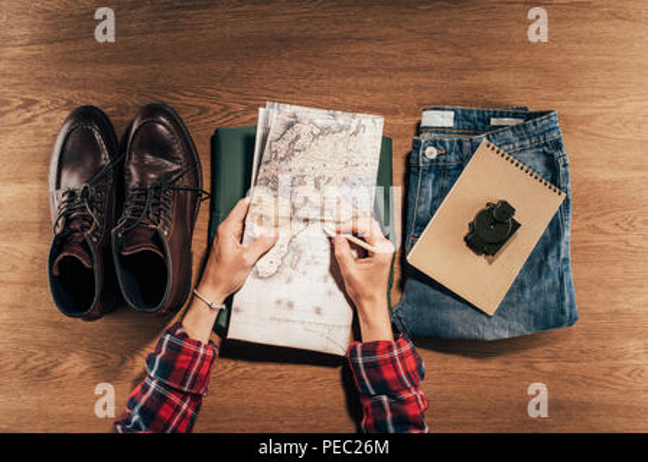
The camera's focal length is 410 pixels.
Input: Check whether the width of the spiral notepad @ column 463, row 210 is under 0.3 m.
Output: Yep
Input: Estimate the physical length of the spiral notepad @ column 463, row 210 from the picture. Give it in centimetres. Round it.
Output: It measures roughly 20 cm.
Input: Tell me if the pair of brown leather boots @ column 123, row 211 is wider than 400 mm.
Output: Nope
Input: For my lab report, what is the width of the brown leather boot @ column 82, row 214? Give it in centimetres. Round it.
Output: About 9 cm, judging by the image.
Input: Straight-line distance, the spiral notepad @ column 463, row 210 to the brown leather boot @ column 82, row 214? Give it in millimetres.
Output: ~537 mm
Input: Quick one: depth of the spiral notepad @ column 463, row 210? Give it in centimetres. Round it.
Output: The spiral notepad @ column 463, row 210 sits about 57 cm away.
